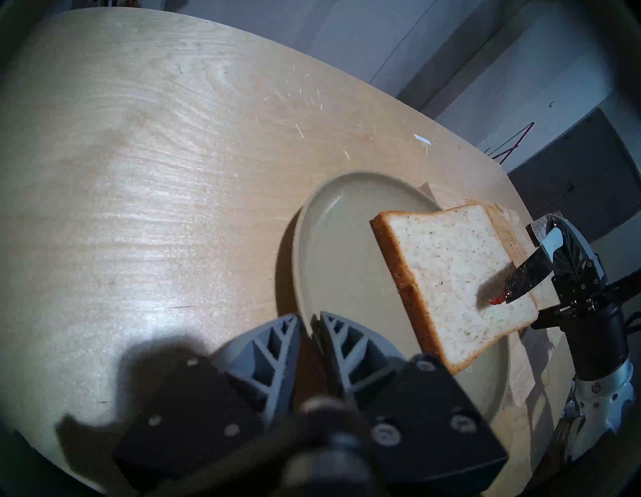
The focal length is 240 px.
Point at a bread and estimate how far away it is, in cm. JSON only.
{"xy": [448, 261], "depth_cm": 17.3}
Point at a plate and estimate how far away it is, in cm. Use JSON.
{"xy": [341, 273], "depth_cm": 14.7}
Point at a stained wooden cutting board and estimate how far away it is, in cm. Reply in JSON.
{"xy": [508, 225], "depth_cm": 37.7}
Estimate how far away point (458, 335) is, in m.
0.146
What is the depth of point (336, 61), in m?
1.348
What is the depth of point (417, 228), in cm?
18.0
